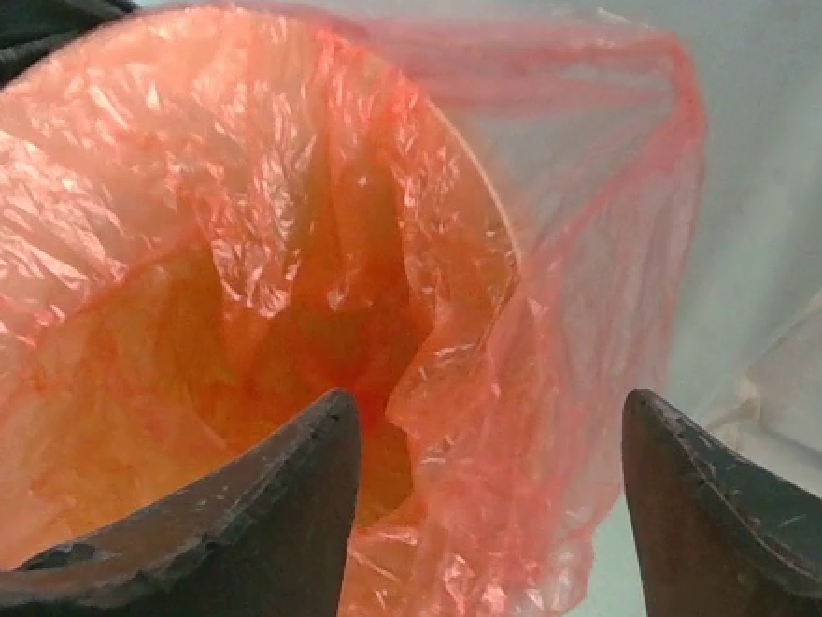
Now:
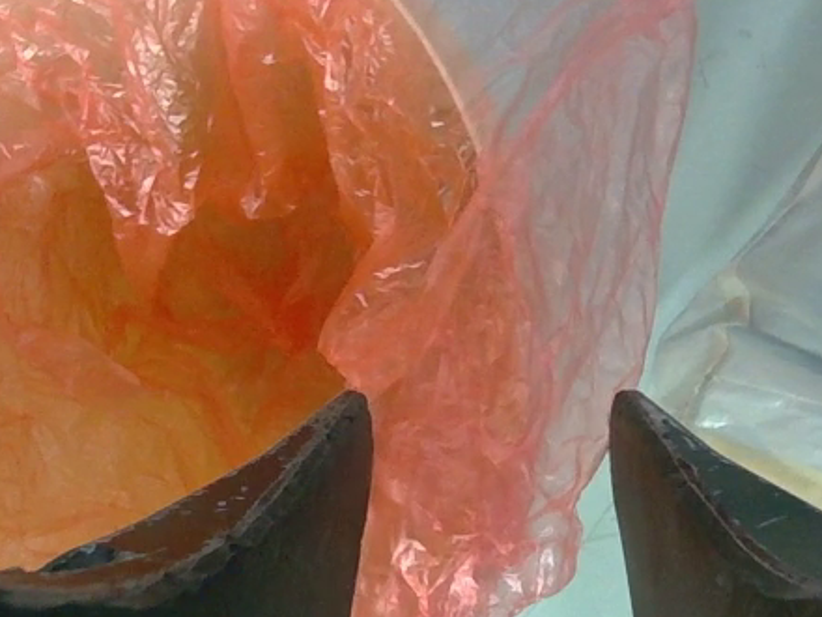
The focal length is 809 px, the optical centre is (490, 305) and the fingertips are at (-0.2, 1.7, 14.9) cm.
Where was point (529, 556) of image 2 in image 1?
[549, 576]
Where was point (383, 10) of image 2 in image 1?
[453, 147]
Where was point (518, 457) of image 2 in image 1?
[545, 492]
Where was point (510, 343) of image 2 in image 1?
[542, 402]
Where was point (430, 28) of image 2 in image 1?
[488, 162]
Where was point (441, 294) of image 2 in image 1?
[487, 366]
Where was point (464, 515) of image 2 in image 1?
[498, 536]
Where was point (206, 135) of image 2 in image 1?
[307, 237]
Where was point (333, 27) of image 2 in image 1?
[414, 158]
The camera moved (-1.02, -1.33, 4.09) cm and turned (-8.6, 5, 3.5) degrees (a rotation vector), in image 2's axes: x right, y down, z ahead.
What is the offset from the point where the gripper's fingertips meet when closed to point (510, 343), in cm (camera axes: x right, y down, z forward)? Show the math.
Same point in image 1: (542, 402)
Lens distortion: small
Corrected for the turn = (542, 402) rotated by (8.6, -5, -3.5) degrees = (473, 279)
Disparity in y = 279 - 343 = -64 px
Pixels from centre = 279 - 305 = -26 px
Depth = (focal length * move down - pixels from centre * move ahead) / disparity = (809 * (-1.33) - (-26) * 4.09) / (-64) = (-1075.97 - (-106.34)) / (-64) = -969.63 / (-64) = 15.2 cm
Right of the camera = (x - centre x) * depth / focal length = (510 - 490) * 15.2 / 809 = 0.4 cm
Down from the camera = (y - centre y) * depth / focal length = (343 - 305) * 15.2 / 809 = 0.7 cm
From the fingertips = (right, down, depth) - fingertips = (0.4, 0.7, 15.2) - (-0.2, 1.7, 14.9) = (0.6, -1.0, 0.3) cm
Between the fingers? maybe
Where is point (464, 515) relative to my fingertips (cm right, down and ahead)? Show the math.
Same point in image 1: (498, 536)
Lens distortion: small
Corrected for the turn = (498, 536) rotated by (8.6, -5, -3.5) degrees = (438, 411)
Disparity in y = 411 - 515 = -104 px
Pixels from centre = 411 - 305 = 106 px
Depth = (focal length * move down - pixels from centre * move ahead) / disparity = (809 * (-1.33) - 106 * 4.09) / (-104) = (-1075.97 - 433.54) / (-104) = -1509.51 / (-104) = 14.5 cm
Right of the camera = (x - centre x) * depth / focal length = (464 - 490) * 14.5 / 809 = -0.5 cm
Down from the camera = (y - centre y) * depth / focal length = (515 - 305) * 14.5 / 809 = 3.8 cm
From the fingertips = (right, down, depth) - fingertips = (-0.5, 3.8, 14.5) - (-0.2, 1.7, 14.9) = (-0.3, 2.1, -0.4) cm
Between the fingers? yes
